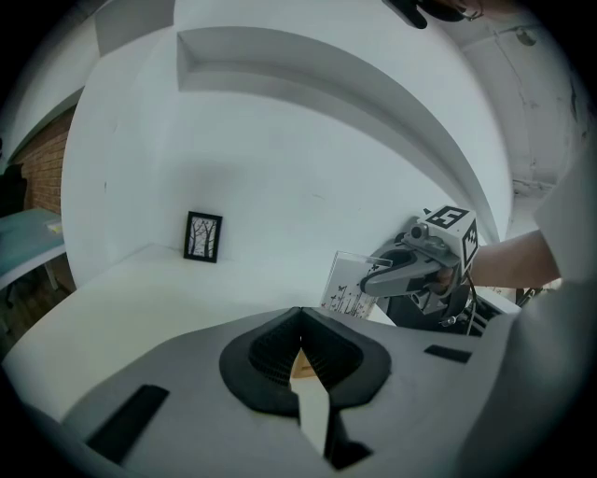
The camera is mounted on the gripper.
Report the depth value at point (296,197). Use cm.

44.7 cm

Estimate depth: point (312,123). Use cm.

38.8 cm

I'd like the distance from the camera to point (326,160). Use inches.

17.0 in

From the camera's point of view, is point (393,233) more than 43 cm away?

yes

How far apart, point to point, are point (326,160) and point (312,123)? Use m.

0.133 m

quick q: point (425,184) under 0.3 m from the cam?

no

